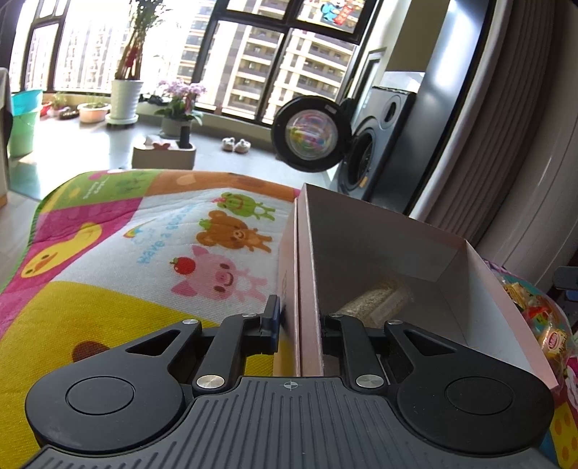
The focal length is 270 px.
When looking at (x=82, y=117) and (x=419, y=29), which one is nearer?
(x=419, y=29)

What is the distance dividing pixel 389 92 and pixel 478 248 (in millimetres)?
856

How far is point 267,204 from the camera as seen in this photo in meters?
0.308

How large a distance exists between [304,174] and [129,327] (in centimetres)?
199.7

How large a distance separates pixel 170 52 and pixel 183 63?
17.8cm

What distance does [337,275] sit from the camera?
0.712ft

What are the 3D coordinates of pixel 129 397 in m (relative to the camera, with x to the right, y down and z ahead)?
(-0.038, 0.037, 0.047)

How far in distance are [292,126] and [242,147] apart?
612 millimetres

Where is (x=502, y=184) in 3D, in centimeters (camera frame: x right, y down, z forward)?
(71.6, -18.1, 69.3)

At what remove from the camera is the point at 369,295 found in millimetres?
202

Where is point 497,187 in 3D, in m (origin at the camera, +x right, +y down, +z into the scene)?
(0.695, -0.168, 0.701)

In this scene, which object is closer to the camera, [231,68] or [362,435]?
[362,435]

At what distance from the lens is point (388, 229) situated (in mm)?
229

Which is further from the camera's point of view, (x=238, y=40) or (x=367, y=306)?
(x=238, y=40)

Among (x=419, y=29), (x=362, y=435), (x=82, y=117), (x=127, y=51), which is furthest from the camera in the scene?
(x=82, y=117)

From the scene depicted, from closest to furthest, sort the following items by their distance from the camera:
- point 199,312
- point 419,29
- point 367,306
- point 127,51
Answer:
point 199,312 < point 367,306 < point 419,29 < point 127,51

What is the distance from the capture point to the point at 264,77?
6.952 ft

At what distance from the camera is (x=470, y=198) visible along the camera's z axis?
733 mm

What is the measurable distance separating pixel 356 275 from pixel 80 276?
223 millimetres

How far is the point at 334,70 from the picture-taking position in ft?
6.794

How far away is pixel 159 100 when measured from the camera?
6.640ft

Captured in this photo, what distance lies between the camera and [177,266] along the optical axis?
0.609 ft

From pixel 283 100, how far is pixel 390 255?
237.1 cm
